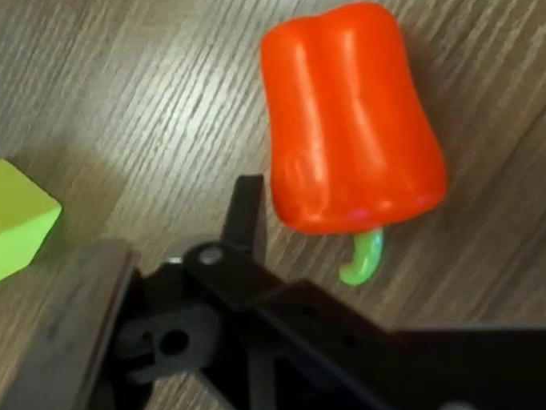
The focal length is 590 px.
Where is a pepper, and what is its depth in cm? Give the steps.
Location: (354, 123)
Endpoints: (302, 17), (381, 248)
Apparent size = sqrt((381 - 302)**2 + (248 - 17)**2) = 244 px
True size ~ 6.7 cm
Distance from the camera = focal length * true size / apparent size = 590 * 6.7 / 244 = 16.2 cm
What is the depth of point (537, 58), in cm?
17.0
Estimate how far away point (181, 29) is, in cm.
19.1
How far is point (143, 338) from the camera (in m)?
0.111
